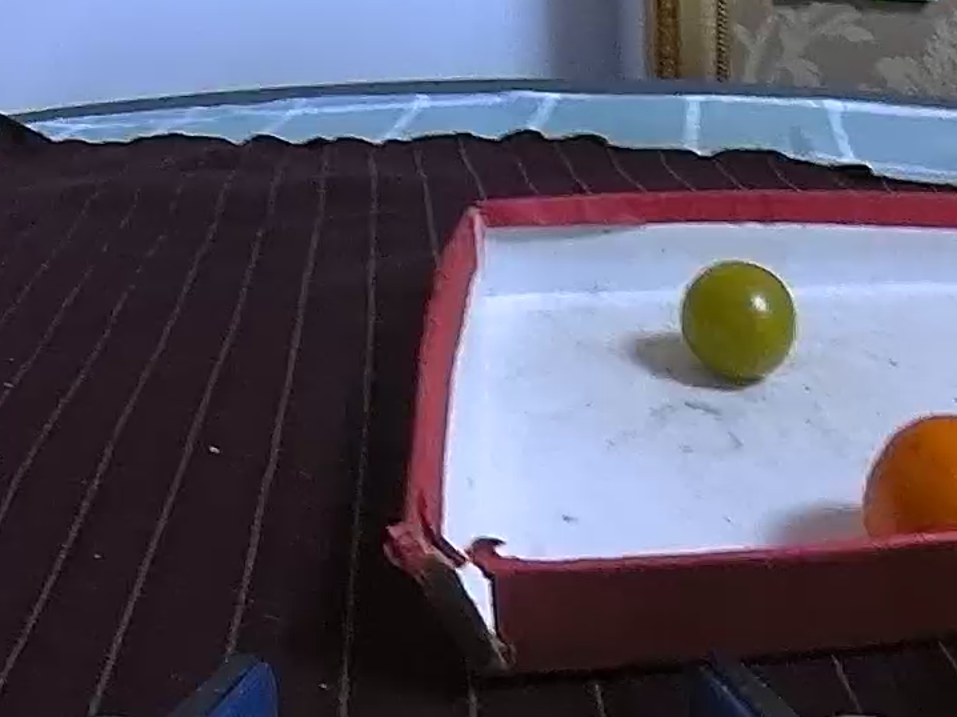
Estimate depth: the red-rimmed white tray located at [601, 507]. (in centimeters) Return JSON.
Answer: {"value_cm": 23.3}
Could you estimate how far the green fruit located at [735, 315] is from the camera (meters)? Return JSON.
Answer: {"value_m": 0.271}
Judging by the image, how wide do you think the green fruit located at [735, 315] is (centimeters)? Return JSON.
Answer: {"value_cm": 3.3}
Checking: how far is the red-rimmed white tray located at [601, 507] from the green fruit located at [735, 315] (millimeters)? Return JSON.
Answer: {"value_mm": 76}
